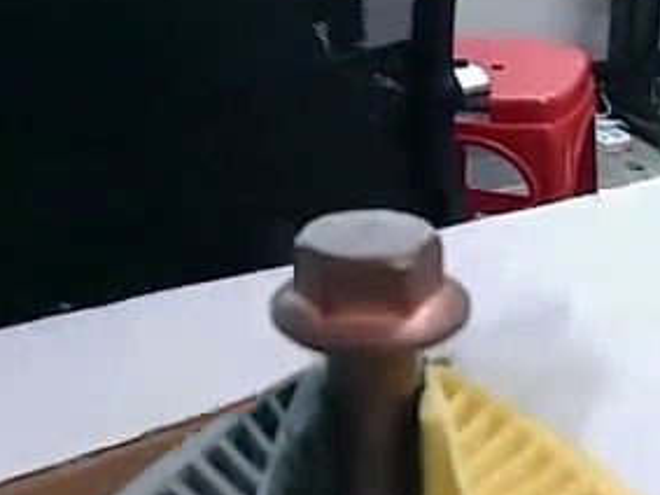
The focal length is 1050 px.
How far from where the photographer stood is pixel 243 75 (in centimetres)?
78.0

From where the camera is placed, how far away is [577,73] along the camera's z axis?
150.7 centimetres

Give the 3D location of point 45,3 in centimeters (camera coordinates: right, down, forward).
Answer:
(-18.8, -16.2, 70.6)

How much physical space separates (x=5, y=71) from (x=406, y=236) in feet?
2.17

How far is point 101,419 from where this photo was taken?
0.42 metres

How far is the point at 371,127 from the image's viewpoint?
83.1 cm

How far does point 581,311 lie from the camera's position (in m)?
0.45

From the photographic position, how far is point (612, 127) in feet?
6.85

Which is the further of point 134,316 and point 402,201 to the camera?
point 402,201

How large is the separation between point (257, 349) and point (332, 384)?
33.0cm

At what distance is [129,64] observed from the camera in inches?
29.31

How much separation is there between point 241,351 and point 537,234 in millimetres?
160

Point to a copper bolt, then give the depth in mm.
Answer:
(371, 311), 114 mm

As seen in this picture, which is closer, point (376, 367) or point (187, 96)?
point (376, 367)

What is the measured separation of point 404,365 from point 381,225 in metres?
0.02

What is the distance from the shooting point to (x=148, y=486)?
0.353 ft

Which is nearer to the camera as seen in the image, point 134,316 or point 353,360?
point 353,360

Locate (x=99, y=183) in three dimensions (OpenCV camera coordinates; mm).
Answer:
(-170, -48, 790)
